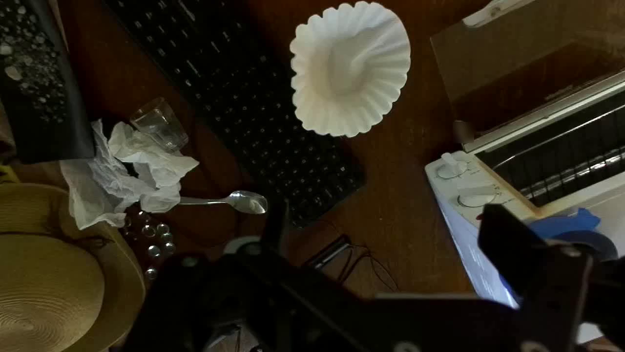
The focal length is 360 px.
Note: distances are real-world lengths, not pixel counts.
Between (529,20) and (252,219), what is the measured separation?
479mm

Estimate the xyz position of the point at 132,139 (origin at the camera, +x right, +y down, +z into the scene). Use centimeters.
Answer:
(-24.3, -5.1, 47.7)

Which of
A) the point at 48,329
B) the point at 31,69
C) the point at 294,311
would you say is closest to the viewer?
the point at 294,311

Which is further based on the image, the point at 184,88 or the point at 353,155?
the point at 353,155

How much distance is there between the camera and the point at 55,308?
1.581 feet

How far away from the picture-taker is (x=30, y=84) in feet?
1.480

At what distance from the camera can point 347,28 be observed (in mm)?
451

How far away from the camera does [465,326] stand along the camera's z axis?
3.38 inches

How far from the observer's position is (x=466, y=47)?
47.6 centimetres

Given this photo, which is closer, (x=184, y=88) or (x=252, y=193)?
(x=184, y=88)

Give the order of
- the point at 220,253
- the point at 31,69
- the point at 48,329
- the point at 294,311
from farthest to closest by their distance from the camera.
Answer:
the point at 220,253, the point at 48,329, the point at 31,69, the point at 294,311

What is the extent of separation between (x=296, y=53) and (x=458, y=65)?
22.4 cm

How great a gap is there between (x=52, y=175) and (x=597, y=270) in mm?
614

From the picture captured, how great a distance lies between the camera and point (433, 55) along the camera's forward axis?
47.9 cm

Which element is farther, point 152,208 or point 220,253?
point 220,253

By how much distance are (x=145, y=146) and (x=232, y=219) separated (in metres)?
0.173

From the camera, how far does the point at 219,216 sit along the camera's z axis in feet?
1.873

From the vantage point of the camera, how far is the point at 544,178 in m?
0.534

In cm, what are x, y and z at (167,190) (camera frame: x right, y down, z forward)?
(-21.4, 1.9, 51.8)

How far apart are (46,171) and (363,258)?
501 millimetres

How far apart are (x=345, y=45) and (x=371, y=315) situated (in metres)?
0.441

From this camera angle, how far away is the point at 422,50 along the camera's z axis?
47.5 centimetres

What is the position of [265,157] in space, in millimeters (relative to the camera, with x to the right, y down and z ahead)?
(-71, -28, 510)
